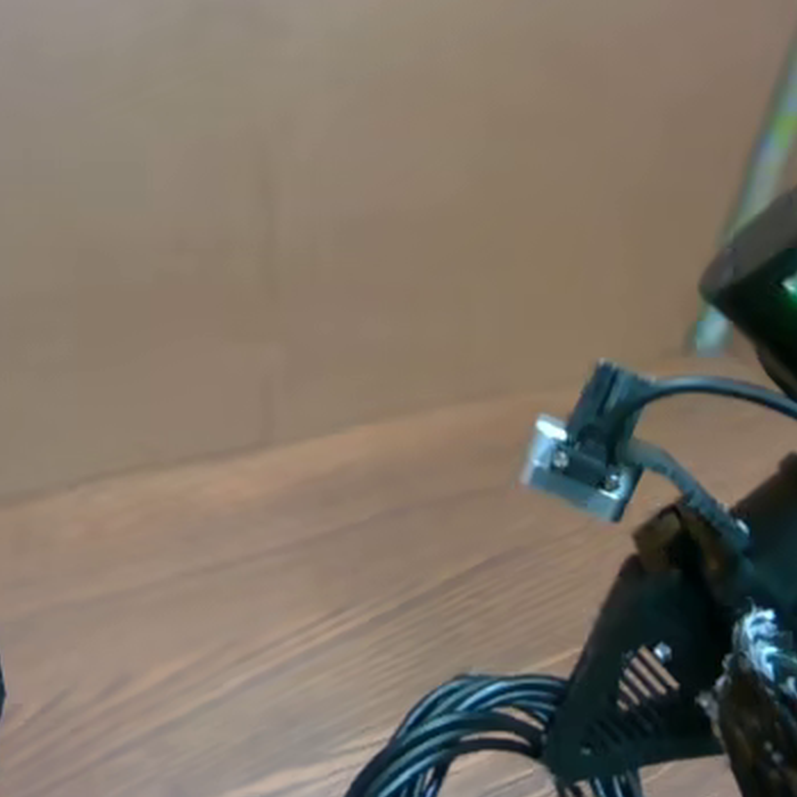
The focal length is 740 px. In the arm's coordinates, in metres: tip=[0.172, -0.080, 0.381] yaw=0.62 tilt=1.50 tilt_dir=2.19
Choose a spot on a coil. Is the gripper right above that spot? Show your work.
Coil: pixel (472, 734)
Where the gripper would land: below the picture
Error right in the picture ≈ 0.052 m
Error up in the picture ≈ 0.108 m
Picture right, in the arm's axes = (cos(yaw), sin(yaw)) = (cos(0.62), sin(0.62)) = (0.814, 0.581)
Picture up, in the arm's axes = (-sin(yaw), cos(yaw)) = (-0.581, 0.814)
Move = error right × picture right + error up × picture up = 0.052 × (0.814, 0.581) + 0.108 × (-0.581, 0.814) = (-0.020, 0.118) m
Target = tip + move = (0.172, -0.080) + (-0.020, 0.118) = (0.152, 0.038) m
Length of the move = √((-0.020)² + 0.118²) = 0.120 m
Lined up (within 0.02 m)? 0.120 ≥ 0.02, so no
